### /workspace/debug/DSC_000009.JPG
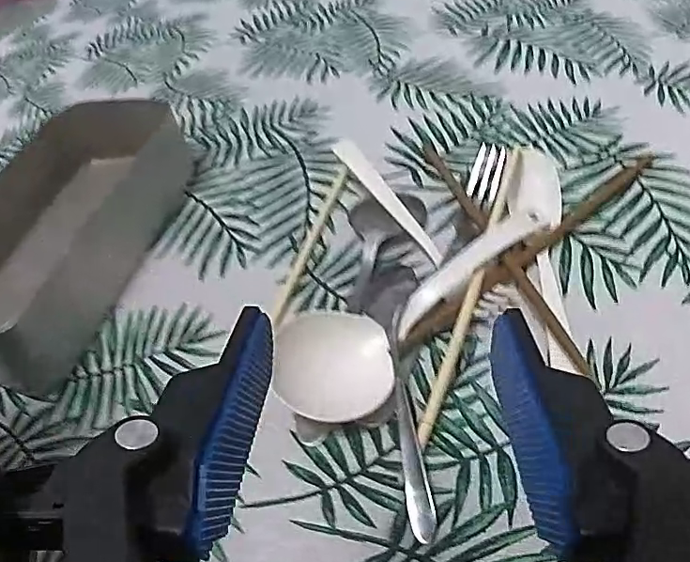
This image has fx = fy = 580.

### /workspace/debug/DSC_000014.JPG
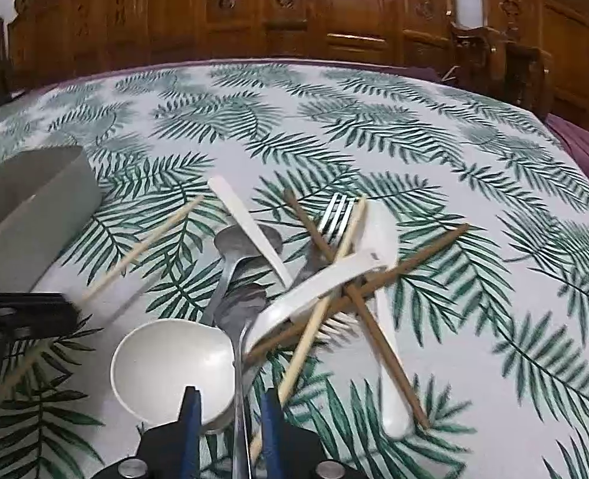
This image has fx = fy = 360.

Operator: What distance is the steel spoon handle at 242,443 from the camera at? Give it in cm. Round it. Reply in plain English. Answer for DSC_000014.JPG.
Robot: Around 14 cm.
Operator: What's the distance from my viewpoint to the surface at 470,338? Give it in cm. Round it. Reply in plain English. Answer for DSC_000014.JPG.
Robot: I'd say 19 cm.
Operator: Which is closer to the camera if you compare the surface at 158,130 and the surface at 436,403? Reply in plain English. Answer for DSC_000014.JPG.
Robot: Going with the surface at 436,403.
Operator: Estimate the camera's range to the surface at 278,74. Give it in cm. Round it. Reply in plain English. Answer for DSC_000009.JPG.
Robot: 48 cm, roughly.
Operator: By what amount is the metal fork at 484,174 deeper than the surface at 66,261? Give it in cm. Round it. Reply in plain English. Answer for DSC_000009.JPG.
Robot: By about 6 cm.
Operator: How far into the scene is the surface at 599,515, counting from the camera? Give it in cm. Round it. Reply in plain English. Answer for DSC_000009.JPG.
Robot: Depth: 7 cm.
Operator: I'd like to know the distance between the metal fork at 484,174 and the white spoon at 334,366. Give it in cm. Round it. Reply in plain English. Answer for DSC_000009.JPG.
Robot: Somewhere around 16 cm.
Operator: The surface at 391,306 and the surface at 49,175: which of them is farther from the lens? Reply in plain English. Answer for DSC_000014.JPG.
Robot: It's the surface at 49,175.
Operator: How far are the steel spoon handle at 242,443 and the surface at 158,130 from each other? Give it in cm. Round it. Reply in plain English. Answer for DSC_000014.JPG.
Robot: That's roughly 39 cm.
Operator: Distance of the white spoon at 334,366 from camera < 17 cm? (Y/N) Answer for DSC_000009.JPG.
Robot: N
